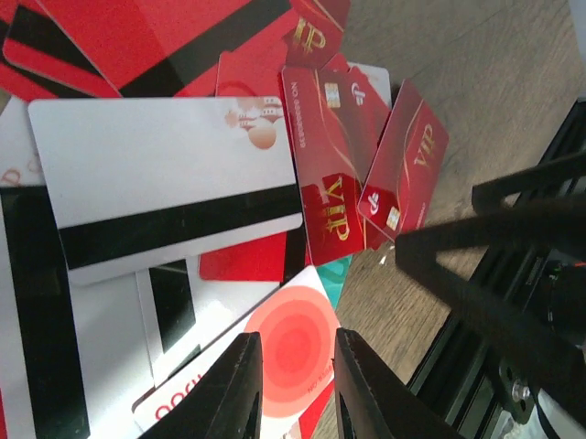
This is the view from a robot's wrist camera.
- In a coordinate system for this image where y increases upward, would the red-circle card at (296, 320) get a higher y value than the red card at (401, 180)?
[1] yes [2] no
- 2
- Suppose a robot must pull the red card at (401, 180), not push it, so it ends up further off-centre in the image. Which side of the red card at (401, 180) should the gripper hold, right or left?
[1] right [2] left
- 1
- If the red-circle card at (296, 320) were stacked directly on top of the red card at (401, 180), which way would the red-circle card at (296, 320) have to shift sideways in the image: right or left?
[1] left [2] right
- 2
